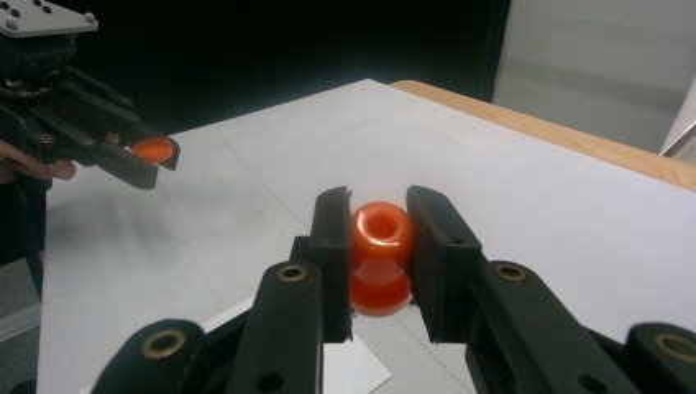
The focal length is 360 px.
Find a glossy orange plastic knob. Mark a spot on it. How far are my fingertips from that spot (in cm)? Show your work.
Where the fingertips would meet: pixel (375, 217), depth ~ 11.2 cm
Glossy orange plastic knob: pixel (383, 225), depth ~ 9.7 cm
Forward = object depth - fingertip depth = 9.7 - 11.2 = -1.5 cm
Right of the fingertips ~ 0.1 cm
Down from the fingertips ~ 0.1 cm
Total distance = sqrt(forward**2 + right**2 + down**2) = sqrt((-1.5)**2 + 0.1**2 + 0.1**2) = 1.5 cm
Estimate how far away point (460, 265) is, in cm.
7.4
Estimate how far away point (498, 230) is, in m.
0.293
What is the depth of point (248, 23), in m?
0.670
